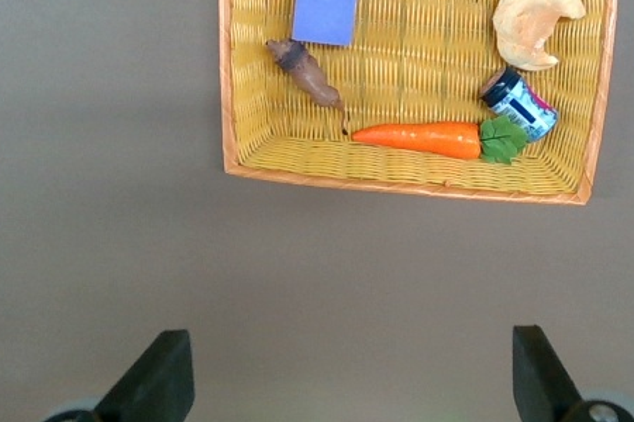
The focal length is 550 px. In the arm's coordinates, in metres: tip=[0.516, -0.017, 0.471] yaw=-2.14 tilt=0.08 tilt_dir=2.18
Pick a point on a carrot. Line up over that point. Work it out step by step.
Carrot: pixel (451, 138)
Where the gripper would land: (389, 111)
Offset right in the picture ~ 0.069 m
Offset up in the picture ~ -0.026 m
Picture right, in the arm's axes = (cos(yaw), sin(yaw)) = (cos(-2.14), sin(-2.14)) = (-0.539, -0.842)
Picture up, in the arm's axes = (-sin(yaw), cos(yaw)) = (0.842, -0.539)
Move = offset right * picture right + offset up * picture up = 0.069 * (-0.539, -0.842) + (-0.026) * (0.842, -0.539) = (-0.059, -0.044) m
Goal = tip + move = (0.516, -0.017) + (-0.059, -0.044) = (0.457, -0.061) m
Distance to move = sqrt((-0.059)**2 + (-0.044)**2) = 0.074 m
Lined up before moving (within 0.02 m)? 0.074 >= 0.02, so no
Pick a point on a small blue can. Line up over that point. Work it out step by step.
Small blue can: pixel (510, 99)
Where the gripper would land: (389, 111)
Offset right in the picture ~ 0.129 m
Offset up in the picture ~ 0.019 m
Picture right, in the arm's axes = (cos(yaw), sin(yaw)) = (cos(-2.14), sin(-2.14)) = (-0.539, -0.842)
Picture up, in the arm's axes = (-sin(yaw), cos(yaw)) = (0.842, -0.539)
Move = offset right * picture right + offset up * picture up = 0.129 * (-0.539, -0.842) + 0.019 * (0.842, -0.539) = (-0.054, -0.119) m
Goal = tip + move = (0.516, -0.017) + (-0.054, -0.119) = (0.462, -0.136) m
Distance to move = sqrt((-0.054)**2 + (-0.119)**2) = 0.131 m
Lined up before moving (within 0.02 m)? 0.131 >= 0.02, so no
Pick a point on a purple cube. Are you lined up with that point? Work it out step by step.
Purple cube: pixel (326, 0)
Where the gripper would land: (389, 111)
Offset right in the picture ~ -0.060 m
Offset up in the picture ~ 0.121 m
Picture right, in the arm's axes = (cos(yaw), sin(yaw)) = (cos(-2.14), sin(-2.14)) = (-0.539, -0.842)
Picture up, in the arm's axes = (-sin(yaw), cos(yaw)) = (0.842, -0.539)
Move = offset right * picture right + offset up * picture up = -0.060 * (-0.539, -0.842) + 0.121 * (0.842, -0.539) = (0.134, -0.015) m
Goal = tip + move = (0.516, -0.017) + (0.134, -0.015) = (0.650, -0.032) m
Distance to move = sqrt(0.134**2 + (-0.015)**2) = 0.135 m
Lined up (within 0.02 m)? 0.135 >= 0.02, so no
